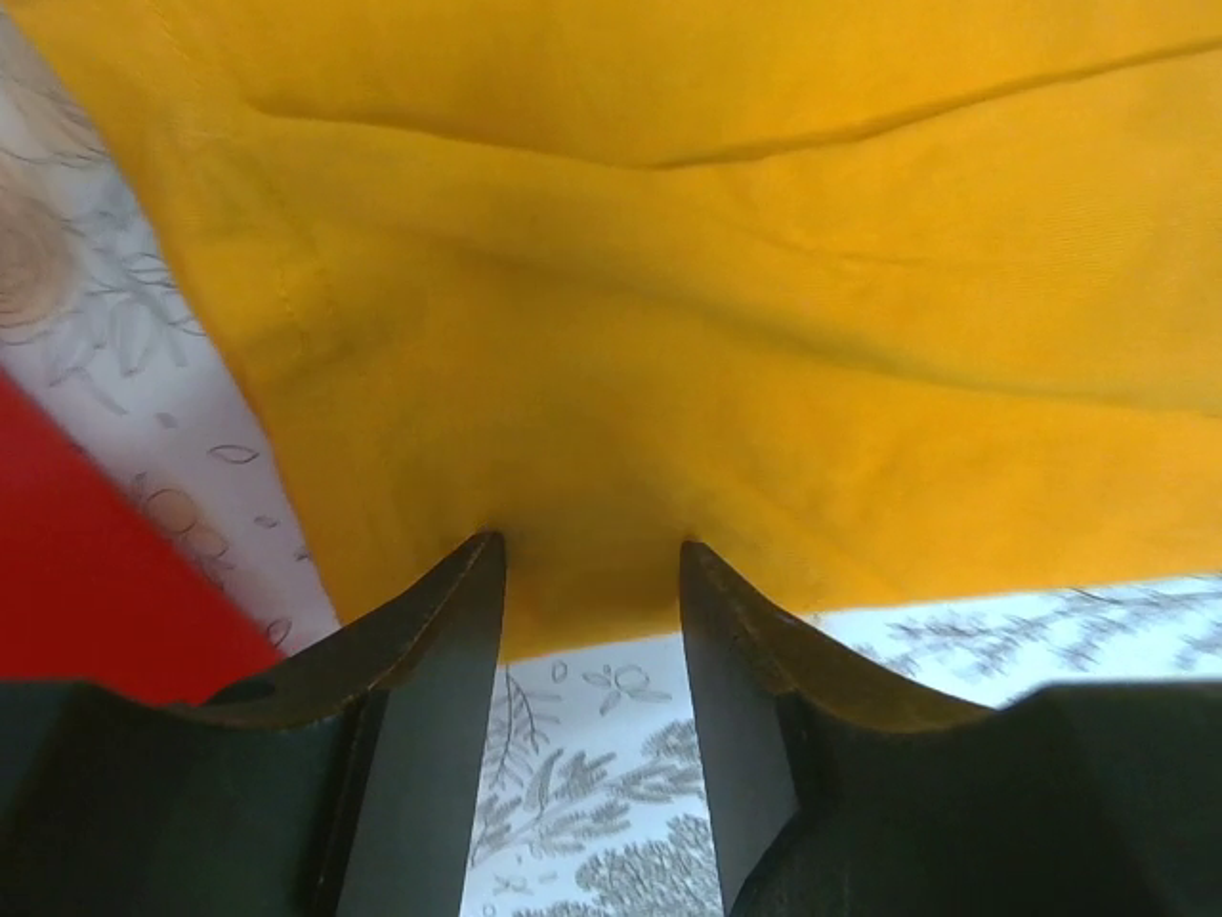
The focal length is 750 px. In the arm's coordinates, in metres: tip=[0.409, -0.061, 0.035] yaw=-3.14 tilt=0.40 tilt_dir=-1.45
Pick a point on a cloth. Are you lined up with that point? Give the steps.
Cloth: pixel (829, 291)
Going straight down, the gripper lands at: (591, 533)
Gap right in the picture ≈ 0.041 m
Gap up in the picture ≈ 0.053 m
Picture right, in the arm's axes = (cos(yaw), sin(yaw)) = (cos(-3.14), sin(-3.14)) = (-1.000, -0.002)
Picture up, in the arm's axes = (-sin(yaw), cos(yaw)) = (0.002, -1.000)
Move = gap right × picture right + gap up × picture up = 0.041 × (-1.000, -0.002) + 0.053 × (0.002, -1.000) = (-0.041, -0.053) m
Goal = tip + move = (0.409, -0.061) + (-0.041, -0.053) = (0.368, -0.114) m
Distance to move = √((-0.041)² + (-0.053)²) = 0.067 m
Lined up (within 0.02 m)? 0.067 ≥ 0.02, so no
